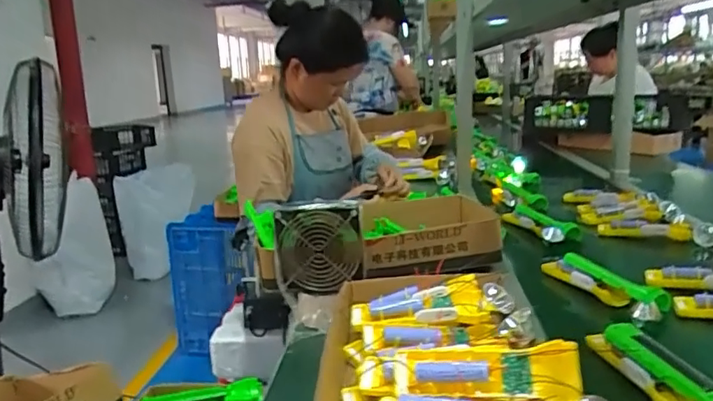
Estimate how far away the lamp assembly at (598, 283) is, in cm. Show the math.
Endpoints: (543, 260), (667, 311)
True size ≈ 20.8 cm
Size in the image = sqrt((667 - 543)^2 + (311 - 260)^2) = 134 px
Focal length ≈ 550 px
Distance = focal length * true size / size in the image = 550 * 20.8 / 134 = 85.4 cm
